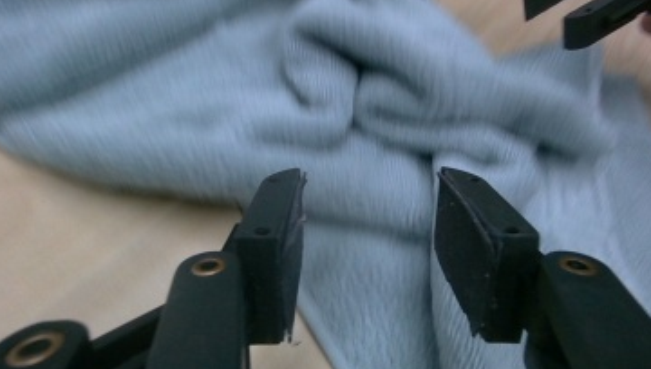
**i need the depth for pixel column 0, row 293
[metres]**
Pixel column 0, row 293 sits about 0.134 metres away.

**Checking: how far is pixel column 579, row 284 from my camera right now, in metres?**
Roughly 0.062 metres.

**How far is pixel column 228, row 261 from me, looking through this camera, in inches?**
Its depth is about 2.8 inches.

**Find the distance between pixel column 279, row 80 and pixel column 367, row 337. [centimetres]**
roughly 13.4 centimetres

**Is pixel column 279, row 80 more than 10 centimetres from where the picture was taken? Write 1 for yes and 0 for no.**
1

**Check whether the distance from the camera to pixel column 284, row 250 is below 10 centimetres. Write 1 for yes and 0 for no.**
1

